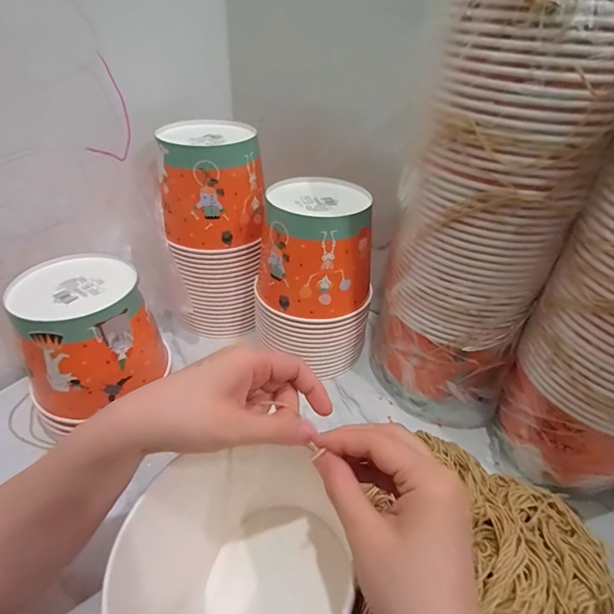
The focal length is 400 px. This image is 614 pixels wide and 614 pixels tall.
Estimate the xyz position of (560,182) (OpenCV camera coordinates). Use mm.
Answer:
(207, -102, 326)

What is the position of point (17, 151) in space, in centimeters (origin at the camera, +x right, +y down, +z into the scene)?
(-33.6, -18.0, 46.4)

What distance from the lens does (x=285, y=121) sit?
669 mm

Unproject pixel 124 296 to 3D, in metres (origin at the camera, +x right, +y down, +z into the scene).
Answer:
(-0.194, -0.011, 0.425)

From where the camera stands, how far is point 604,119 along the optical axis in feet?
0.976

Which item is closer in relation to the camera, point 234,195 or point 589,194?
point 589,194

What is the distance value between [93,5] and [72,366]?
0.413 m

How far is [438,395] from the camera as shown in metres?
0.475

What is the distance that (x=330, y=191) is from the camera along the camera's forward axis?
52.4 cm

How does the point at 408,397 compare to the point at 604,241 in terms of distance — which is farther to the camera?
the point at 408,397

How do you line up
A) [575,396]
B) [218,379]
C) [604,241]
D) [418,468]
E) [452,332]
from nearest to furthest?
[418,468] < [218,379] < [604,241] < [575,396] < [452,332]

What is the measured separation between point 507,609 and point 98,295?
459mm

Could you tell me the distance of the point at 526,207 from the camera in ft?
1.117

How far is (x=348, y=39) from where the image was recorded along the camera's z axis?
580mm

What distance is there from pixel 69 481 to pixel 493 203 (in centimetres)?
38.5

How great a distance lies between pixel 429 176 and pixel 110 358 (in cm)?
37.7

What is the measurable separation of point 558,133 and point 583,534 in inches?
12.94

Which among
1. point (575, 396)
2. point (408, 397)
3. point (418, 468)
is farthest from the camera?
point (408, 397)

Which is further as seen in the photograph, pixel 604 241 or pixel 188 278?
pixel 188 278

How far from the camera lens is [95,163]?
1.743 feet

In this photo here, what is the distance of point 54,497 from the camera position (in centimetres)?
26.6

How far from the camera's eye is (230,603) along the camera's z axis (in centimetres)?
34.3

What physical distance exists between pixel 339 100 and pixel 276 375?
522 mm
